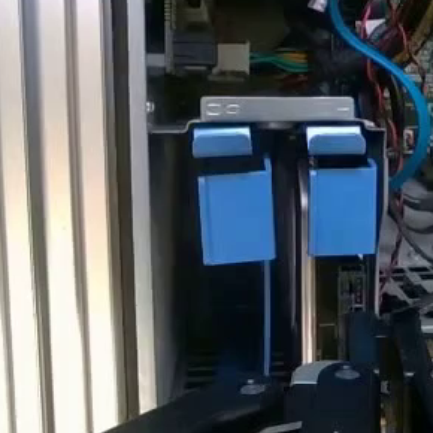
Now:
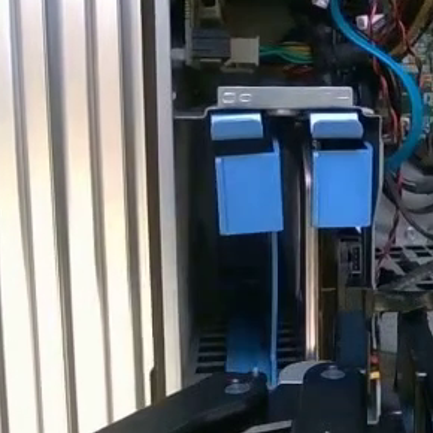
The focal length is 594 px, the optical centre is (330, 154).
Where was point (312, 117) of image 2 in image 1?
[309, 131]
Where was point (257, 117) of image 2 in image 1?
[246, 131]
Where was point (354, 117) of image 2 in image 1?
[356, 130]
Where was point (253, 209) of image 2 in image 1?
[240, 234]
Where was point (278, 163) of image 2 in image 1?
[270, 182]
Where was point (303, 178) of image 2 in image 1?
[299, 199]
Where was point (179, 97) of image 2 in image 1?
[160, 109]
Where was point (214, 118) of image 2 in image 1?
[197, 133]
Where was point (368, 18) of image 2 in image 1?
[368, 23]
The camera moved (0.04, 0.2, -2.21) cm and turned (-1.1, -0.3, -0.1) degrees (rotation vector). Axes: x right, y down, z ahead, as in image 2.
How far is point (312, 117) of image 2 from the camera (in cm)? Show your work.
Match in image 1: (309, 131)
Lens distortion: small
Corrected for the turn = (309, 131) rotated by (1.1, 0.3, 0.1) degrees = (312, 120)
Disparity in y = 120 − 117 = 3 px, too small to triangulate
Depth by eye ≈ 19.3 cm
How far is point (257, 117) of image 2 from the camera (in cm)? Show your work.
Match in image 1: (246, 131)
Lens distortion: small
Corrected for the turn = (246, 131) rotated by (1.1, 0.3, 0.1) degrees = (249, 119)
Disparity in x = 249 − 257 = -8 px, too small to triangulate
Depth by eye ≈ 18.9 cm
